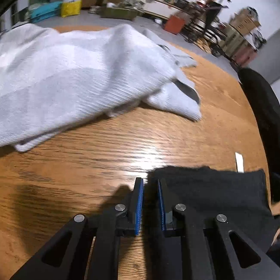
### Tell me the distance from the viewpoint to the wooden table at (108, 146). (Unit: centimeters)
Roughly 14.3cm.

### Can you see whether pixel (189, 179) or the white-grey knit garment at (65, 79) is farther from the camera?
Pixel (189, 179) sits farther back.

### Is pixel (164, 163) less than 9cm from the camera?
no

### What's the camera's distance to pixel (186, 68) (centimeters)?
That's 25.4cm.

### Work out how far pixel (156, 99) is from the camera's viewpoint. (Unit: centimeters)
That's 16.7cm.

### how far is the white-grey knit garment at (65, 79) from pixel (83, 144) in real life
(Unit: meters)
Best guess: 0.074m.

